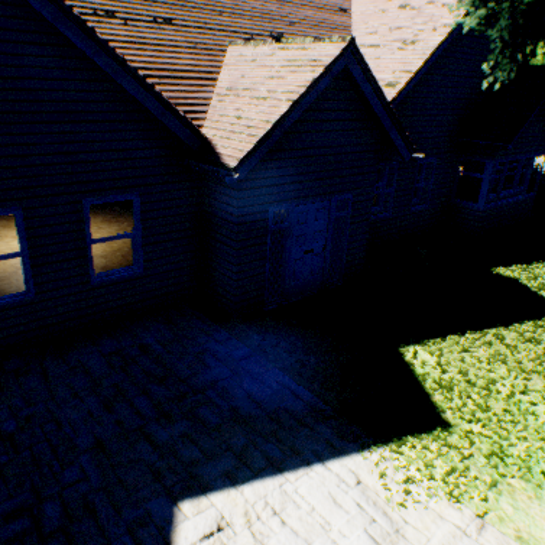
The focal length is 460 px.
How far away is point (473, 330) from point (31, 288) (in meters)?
8.51

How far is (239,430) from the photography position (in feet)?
21.6

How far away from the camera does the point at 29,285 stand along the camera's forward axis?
7.74 metres

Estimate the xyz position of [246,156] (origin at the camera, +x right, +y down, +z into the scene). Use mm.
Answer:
(-442, -1940, 7647)

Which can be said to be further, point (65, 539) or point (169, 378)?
point (169, 378)

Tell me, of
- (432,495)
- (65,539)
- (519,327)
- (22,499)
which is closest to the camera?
(65,539)

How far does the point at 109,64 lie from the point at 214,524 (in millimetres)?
6579

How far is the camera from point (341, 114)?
31.6 ft

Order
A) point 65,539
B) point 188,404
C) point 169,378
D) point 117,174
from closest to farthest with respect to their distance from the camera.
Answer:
point 65,539, point 188,404, point 169,378, point 117,174

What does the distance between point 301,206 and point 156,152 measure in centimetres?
316

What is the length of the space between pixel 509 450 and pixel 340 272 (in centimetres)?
576

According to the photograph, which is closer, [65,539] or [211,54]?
[65,539]

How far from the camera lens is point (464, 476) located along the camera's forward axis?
6016 mm

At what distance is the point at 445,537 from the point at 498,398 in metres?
3.01

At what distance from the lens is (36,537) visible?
4.91 metres

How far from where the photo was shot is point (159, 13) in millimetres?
10265

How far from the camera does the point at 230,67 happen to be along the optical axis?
10.1 m

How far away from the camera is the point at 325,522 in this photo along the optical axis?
5.30 meters

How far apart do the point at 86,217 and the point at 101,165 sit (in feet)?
3.10

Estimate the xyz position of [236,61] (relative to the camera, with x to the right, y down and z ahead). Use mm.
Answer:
(-809, -4681, 10105)

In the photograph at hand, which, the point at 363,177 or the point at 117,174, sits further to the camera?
the point at 363,177

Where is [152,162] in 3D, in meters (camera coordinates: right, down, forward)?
(-2.23, -2.05, 8.48)

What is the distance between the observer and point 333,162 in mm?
9951
